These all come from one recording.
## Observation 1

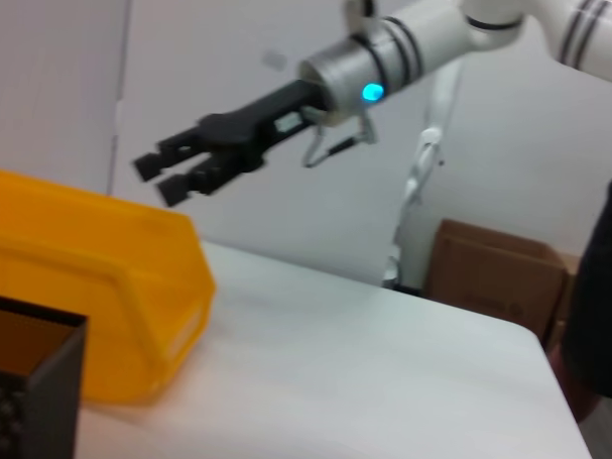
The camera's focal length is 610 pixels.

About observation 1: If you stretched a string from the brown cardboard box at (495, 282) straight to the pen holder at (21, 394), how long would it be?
2475 mm
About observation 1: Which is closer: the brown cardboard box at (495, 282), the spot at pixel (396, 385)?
the spot at pixel (396, 385)
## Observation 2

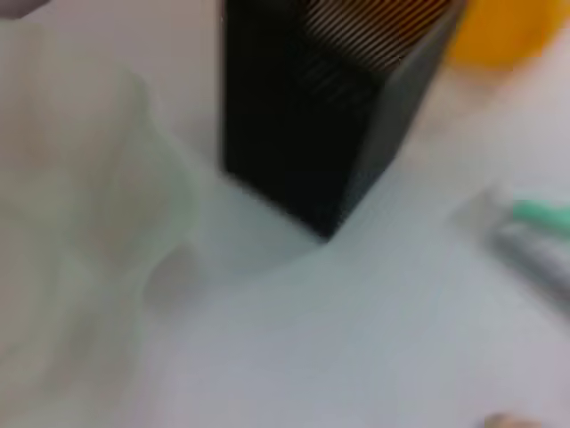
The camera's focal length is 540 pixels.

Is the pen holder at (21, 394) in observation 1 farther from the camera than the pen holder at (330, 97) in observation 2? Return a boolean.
true
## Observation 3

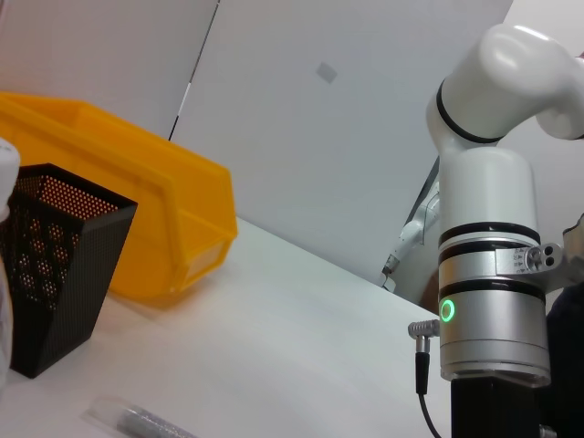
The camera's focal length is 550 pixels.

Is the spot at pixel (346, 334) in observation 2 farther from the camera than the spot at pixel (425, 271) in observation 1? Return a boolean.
false
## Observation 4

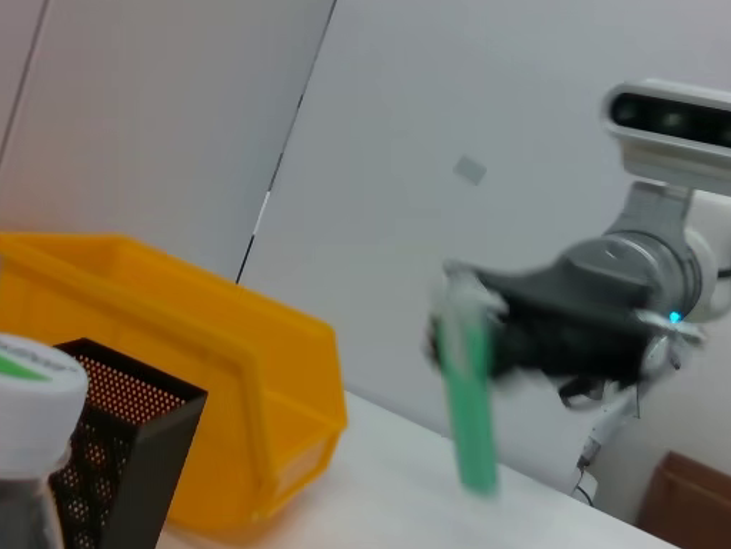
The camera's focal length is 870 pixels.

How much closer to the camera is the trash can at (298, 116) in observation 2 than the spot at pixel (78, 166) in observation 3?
252 mm
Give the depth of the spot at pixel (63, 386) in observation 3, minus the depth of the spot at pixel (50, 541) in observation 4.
160 mm
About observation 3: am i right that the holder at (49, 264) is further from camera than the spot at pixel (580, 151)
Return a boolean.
false
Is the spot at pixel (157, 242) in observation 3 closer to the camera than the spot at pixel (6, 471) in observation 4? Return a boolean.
false
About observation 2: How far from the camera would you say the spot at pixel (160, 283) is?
247 mm
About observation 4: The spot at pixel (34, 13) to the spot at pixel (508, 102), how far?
476 mm
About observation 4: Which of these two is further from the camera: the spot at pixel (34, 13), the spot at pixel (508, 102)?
the spot at pixel (508, 102)
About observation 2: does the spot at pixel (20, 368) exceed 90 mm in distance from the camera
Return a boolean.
true
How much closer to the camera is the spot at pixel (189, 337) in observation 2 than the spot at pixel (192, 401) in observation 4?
158 mm
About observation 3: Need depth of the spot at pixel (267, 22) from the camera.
850 mm
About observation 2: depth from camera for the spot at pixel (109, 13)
331 mm
